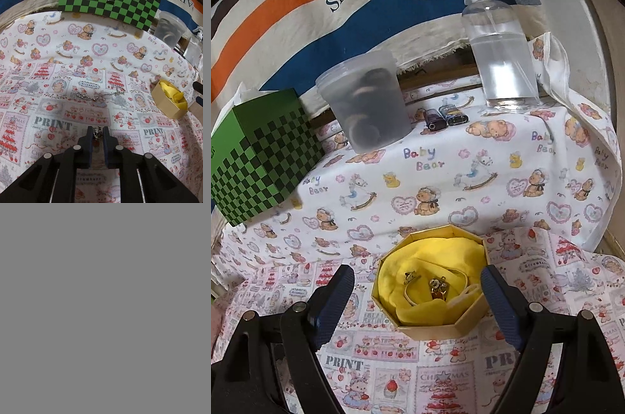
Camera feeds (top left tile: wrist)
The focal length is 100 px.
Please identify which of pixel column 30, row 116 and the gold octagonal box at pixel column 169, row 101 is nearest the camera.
pixel column 30, row 116
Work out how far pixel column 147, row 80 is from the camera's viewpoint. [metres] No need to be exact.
roughly 0.27 metres
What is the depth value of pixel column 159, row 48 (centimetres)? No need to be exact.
roughly 19 centimetres
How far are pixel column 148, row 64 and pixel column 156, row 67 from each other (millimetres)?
roughly 33 millimetres
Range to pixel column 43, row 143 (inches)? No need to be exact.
roughly 4 inches
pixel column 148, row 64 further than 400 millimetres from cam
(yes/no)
no
